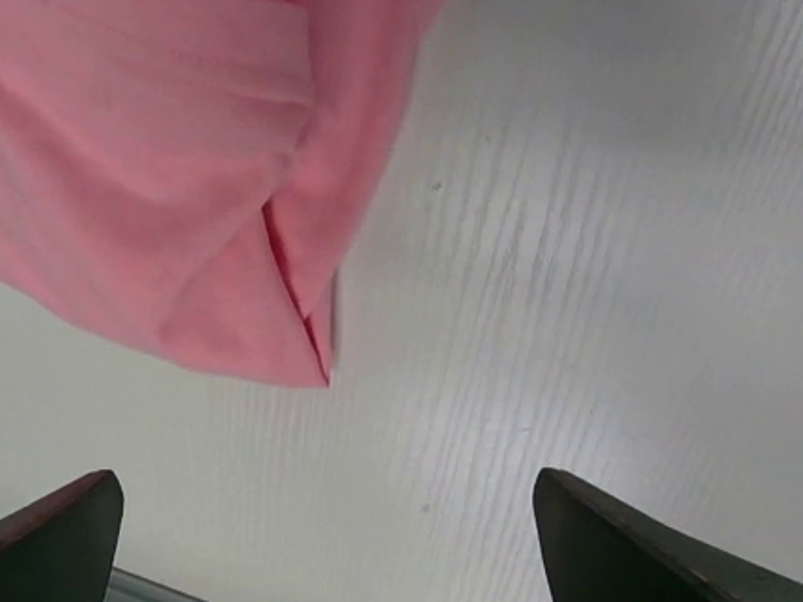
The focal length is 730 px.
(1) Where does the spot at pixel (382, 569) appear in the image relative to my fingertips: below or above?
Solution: below
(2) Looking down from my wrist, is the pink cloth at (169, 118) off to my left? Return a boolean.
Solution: true
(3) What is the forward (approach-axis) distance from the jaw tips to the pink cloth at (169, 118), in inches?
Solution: about 4.5 inches
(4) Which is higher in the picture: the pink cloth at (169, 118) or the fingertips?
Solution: the pink cloth at (169, 118)
